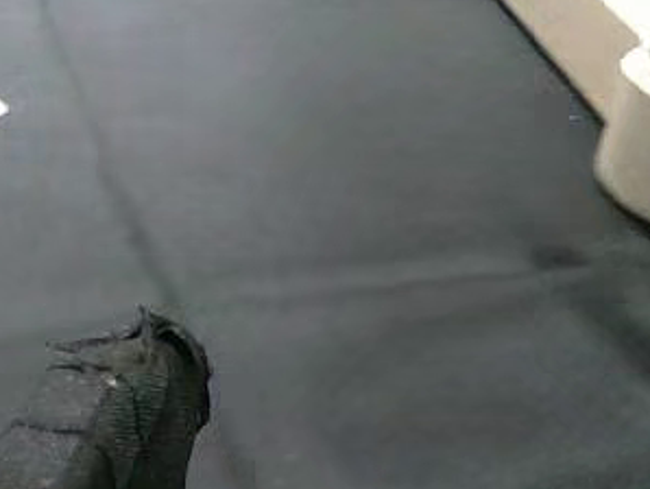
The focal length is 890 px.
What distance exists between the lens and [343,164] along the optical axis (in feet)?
0.844

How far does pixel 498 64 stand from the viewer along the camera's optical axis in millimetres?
339

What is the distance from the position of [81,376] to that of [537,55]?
1.002ft

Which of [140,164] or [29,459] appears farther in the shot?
[140,164]

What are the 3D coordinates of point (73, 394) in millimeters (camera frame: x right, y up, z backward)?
(-22, -13, -80)

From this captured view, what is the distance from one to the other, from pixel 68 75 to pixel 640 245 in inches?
6.98

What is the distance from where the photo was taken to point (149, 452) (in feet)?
0.274

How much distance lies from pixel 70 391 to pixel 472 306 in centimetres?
14.1

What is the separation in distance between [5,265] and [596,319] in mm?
136

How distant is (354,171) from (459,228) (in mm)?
36

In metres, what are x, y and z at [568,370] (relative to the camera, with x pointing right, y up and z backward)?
(0.054, -0.028, -0.194)

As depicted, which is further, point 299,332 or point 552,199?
point 552,199

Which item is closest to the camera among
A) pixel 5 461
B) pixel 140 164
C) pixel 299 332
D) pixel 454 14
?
pixel 5 461

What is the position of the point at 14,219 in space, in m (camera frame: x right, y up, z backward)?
(-0.071, 0.006, -0.213)

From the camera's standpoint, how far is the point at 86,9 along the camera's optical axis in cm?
32.4

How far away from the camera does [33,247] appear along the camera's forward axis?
20.5 centimetres

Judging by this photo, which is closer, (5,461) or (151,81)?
(5,461)

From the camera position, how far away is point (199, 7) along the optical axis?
341 mm

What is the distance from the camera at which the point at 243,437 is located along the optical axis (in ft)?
0.544

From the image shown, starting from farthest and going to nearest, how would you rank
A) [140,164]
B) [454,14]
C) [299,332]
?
[454,14], [140,164], [299,332]

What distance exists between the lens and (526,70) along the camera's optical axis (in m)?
0.339

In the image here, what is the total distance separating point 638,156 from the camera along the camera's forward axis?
0.248 m
